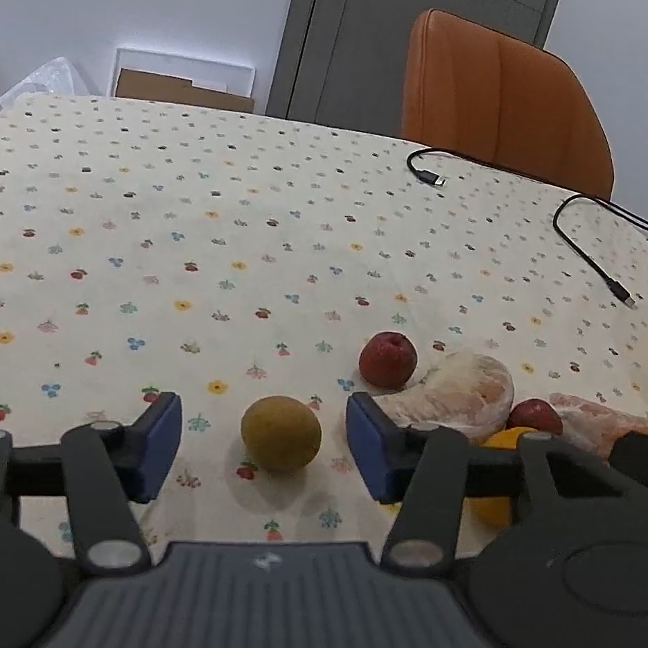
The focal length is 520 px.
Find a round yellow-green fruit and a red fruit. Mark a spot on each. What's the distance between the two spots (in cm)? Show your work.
Round yellow-green fruit: pixel (281, 432), depth ~ 16.2 cm
Red fruit: pixel (389, 357), depth ~ 20.8 cm
Gap across the image ~ 4.9 cm
Depth gap = 20.8 - 16.2 = 4.6 cm
Distance = sqrt(gap across the image**2 + depth gap**2) = sqrt(4.9**2 + 4.6**2) = 6.7 cm
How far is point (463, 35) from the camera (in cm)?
59.7
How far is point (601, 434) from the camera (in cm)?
19.0
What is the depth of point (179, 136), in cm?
40.3
